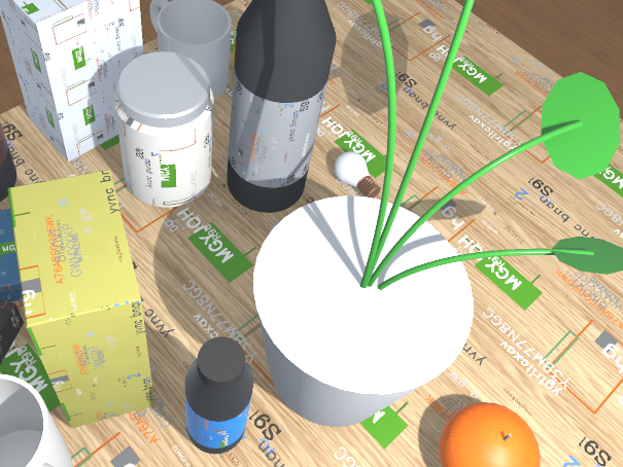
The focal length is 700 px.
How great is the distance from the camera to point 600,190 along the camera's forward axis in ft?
2.40

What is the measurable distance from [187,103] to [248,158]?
0.08 m

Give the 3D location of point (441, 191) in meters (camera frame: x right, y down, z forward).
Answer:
(0.129, -0.042, 0.703)

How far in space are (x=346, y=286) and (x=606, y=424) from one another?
0.28m

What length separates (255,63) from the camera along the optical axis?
1.674 ft

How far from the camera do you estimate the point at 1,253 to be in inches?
22.37

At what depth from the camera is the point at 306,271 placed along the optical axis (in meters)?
0.48

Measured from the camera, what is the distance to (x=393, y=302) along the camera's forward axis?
47.2 centimetres

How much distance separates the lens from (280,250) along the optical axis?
0.48m

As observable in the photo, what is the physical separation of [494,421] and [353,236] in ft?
0.55

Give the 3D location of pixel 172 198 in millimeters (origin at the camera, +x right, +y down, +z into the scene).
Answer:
(-126, -32, 630)

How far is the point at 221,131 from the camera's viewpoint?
0.71m

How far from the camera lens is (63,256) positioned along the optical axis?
40.7cm

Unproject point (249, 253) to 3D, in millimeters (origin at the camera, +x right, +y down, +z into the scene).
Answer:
(-56, 18, 634)

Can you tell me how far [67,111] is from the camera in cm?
61.1
